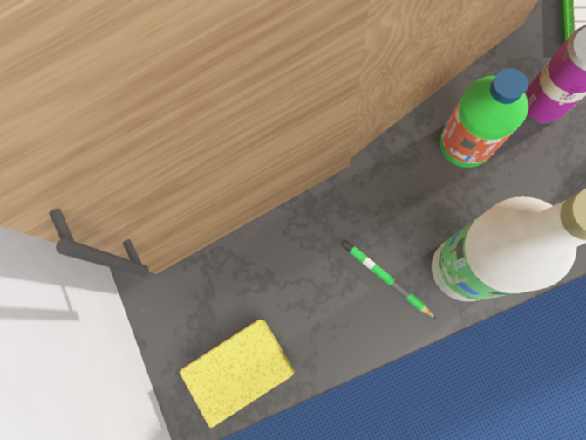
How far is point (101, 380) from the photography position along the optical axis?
480 millimetres

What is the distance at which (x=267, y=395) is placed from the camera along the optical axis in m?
0.58

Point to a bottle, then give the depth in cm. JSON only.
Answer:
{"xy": [524, 244], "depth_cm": 37.3}

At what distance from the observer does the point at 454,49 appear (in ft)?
1.80

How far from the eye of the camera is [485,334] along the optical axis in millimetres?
1165

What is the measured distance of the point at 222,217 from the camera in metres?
0.55

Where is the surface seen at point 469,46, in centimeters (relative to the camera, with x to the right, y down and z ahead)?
(19.8, -19.5, 57.8)

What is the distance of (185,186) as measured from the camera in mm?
419

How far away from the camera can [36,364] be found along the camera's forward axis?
387 mm

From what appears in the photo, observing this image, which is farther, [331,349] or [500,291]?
[331,349]

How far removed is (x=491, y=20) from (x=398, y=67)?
6.08 inches

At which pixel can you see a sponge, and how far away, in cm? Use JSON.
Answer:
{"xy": [236, 372], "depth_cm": 55.3}

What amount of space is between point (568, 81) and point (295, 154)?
0.29m

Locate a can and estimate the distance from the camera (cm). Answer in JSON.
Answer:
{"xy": [574, 72], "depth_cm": 51.1}

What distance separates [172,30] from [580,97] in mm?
483

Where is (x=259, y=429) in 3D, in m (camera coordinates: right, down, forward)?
(-0.078, 0.483, 1.155)

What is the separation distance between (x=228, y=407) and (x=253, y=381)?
38mm

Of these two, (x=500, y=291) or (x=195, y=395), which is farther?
(x=195, y=395)

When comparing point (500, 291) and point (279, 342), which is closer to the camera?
point (500, 291)

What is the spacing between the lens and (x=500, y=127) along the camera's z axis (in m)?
0.51
